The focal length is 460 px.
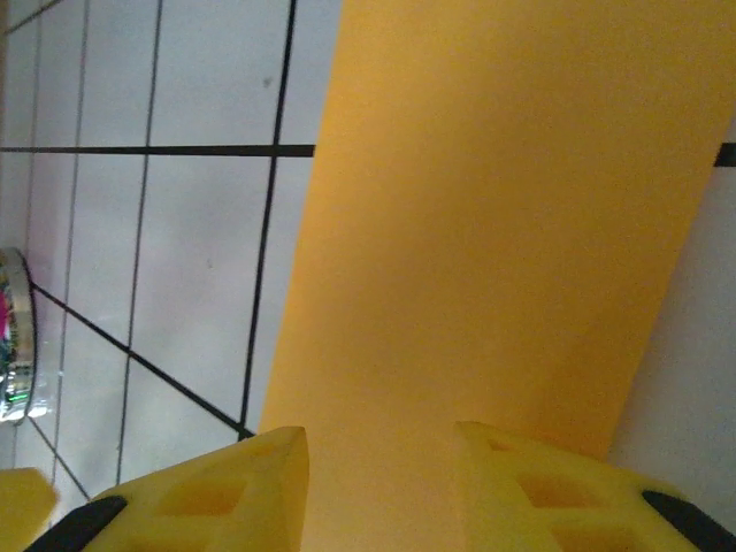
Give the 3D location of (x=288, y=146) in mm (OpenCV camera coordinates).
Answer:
(-26, -44, 149)

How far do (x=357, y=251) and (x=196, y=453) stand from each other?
119 mm

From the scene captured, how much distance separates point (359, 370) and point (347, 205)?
0.05 metres

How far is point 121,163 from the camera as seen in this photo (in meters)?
0.24

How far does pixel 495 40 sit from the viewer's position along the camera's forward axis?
4.00 inches

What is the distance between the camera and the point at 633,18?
0.275 feet

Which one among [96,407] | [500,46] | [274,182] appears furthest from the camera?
[96,407]

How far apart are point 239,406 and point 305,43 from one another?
0.13m

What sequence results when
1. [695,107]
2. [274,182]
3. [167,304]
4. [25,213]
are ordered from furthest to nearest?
[25,213] → [167,304] → [274,182] → [695,107]

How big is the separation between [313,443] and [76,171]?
0.815 ft

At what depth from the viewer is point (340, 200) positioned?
0.433 ft

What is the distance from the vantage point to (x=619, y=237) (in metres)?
0.09

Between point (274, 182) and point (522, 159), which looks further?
point (274, 182)

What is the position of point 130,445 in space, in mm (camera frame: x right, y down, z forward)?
(-120, 83, 228)

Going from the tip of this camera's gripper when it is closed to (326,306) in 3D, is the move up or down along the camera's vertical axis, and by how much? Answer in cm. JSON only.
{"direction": "up", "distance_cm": 2.7}

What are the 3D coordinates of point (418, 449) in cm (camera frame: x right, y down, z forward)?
(1.3, 4.2, 11.4)

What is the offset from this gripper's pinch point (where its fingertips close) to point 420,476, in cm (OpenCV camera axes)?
(1.1, 1.5, 2.1)

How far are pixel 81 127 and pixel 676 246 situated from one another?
0.32m

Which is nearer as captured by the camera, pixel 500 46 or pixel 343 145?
pixel 500 46

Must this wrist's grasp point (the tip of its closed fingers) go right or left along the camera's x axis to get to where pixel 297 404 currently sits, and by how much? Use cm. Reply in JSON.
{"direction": "left", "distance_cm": 2.4}

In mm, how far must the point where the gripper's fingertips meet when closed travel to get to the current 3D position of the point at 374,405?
31

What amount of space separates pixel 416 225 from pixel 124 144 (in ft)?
0.63

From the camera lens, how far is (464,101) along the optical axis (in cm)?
10.6

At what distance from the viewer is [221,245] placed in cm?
17.5

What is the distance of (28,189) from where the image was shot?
35.3 centimetres

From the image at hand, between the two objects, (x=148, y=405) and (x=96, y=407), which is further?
(x=96, y=407)

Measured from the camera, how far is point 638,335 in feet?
0.27
